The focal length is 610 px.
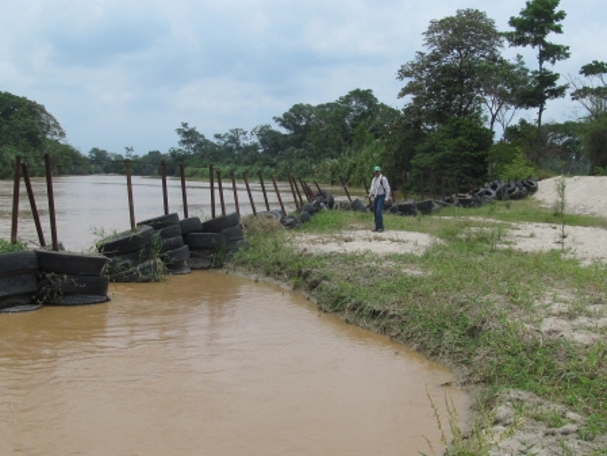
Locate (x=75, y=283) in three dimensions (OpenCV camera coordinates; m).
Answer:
(-3.11, 0.75, 8.23)

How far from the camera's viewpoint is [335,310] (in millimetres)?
8118

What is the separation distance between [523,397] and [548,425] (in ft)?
1.81

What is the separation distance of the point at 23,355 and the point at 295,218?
9741 mm

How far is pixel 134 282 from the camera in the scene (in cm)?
1005

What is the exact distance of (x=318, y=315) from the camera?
810cm

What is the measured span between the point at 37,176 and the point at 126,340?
65587mm

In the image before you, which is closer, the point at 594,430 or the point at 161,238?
the point at 594,430

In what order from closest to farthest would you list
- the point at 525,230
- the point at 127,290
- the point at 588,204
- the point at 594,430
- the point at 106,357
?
the point at 594,430
the point at 106,357
the point at 127,290
the point at 525,230
the point at 588,204

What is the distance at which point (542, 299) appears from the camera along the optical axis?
6.95m

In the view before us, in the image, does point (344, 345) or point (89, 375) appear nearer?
point (89, 375)

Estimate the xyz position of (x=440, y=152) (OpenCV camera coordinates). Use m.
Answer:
(6.82, -3.78, 30.81)

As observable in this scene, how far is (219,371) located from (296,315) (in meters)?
2.45

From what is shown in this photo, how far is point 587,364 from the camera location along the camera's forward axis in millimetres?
5008

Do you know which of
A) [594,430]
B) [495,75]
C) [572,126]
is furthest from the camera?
[572,126]

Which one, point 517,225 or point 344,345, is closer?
point 344,345

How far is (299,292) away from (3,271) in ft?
13.7

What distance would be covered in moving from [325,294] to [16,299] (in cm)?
408

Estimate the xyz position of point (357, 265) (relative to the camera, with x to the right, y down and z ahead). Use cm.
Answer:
(82, 58, 936)

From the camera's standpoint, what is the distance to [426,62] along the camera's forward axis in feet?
110

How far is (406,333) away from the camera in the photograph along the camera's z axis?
22.3 feet

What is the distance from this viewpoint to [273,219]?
14033mm

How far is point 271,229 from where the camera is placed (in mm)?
13453
